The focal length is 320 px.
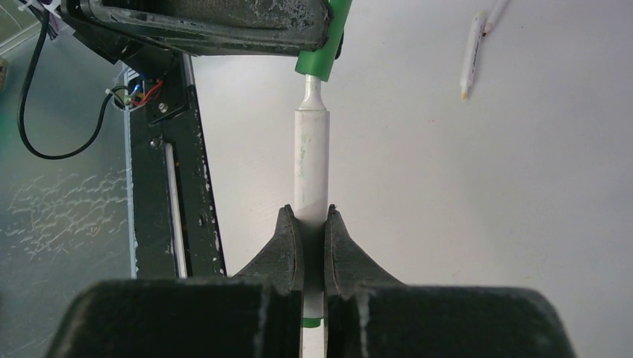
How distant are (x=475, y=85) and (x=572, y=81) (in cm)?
8.9

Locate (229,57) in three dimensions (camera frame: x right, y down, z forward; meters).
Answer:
(-0.134, -0.182, 0.481)

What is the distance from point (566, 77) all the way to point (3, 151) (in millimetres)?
867

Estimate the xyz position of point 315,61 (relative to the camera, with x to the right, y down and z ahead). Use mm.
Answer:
(-1, -40, 109)

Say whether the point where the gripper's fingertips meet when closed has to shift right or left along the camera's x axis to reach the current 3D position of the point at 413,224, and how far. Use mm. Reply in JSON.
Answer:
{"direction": "right", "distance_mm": 96}

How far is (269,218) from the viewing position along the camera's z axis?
1.225ft

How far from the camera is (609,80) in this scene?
308 millimetres

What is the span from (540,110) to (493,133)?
4.9 cm

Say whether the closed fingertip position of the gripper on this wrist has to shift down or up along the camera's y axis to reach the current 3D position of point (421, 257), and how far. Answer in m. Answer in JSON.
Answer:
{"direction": "down", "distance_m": 0.059}

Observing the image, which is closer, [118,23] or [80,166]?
[118,23]

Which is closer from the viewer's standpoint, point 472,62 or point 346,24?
point 472,62

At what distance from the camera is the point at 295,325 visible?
0.05m

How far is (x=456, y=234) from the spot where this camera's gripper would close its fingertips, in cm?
20.9

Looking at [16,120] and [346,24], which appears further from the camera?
[16,120]

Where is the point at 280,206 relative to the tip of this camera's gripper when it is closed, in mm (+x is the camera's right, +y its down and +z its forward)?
(-43, 15, 225)

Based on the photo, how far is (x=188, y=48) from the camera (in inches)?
5.39

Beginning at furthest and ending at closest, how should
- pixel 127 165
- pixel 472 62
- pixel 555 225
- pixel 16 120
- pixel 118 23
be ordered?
1. pixel 16 120
2. pixel 127 165
3. pixel 472 62
4. pixel 555 225
5. pixel 118 23

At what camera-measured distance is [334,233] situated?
0.11 m

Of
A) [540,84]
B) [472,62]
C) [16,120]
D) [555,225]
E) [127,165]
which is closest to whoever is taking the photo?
[555,225]

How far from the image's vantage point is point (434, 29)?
15.25 inches

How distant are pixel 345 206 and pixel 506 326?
318 millimetres

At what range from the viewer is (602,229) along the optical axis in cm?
27.2

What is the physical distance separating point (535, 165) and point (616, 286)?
0.12m

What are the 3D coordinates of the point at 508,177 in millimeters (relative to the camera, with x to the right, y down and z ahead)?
(183, -2, 308)

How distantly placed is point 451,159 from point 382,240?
0.11 m

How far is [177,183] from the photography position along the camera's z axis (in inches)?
17.11

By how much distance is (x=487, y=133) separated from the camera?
328 millimetres
